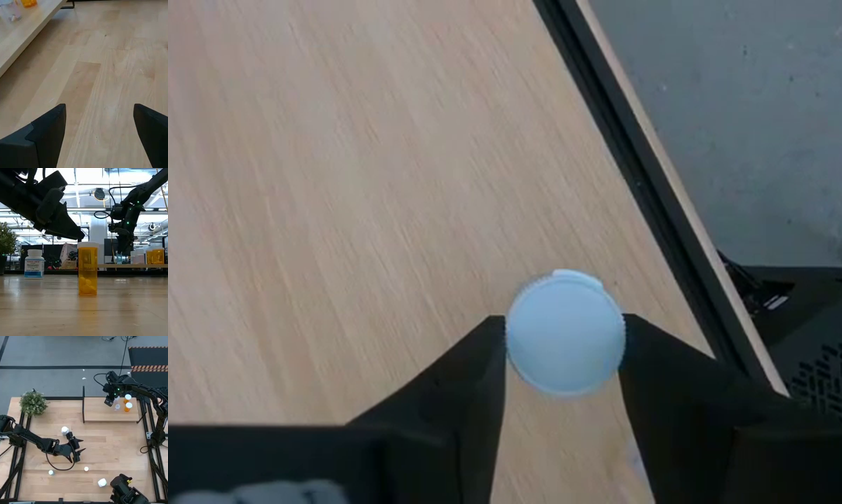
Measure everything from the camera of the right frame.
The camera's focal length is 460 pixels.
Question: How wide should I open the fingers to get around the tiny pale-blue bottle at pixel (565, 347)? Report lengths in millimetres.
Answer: 25 mm, roughly.

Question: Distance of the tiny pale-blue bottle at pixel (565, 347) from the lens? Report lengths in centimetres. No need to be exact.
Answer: Estimated at 9 cm.

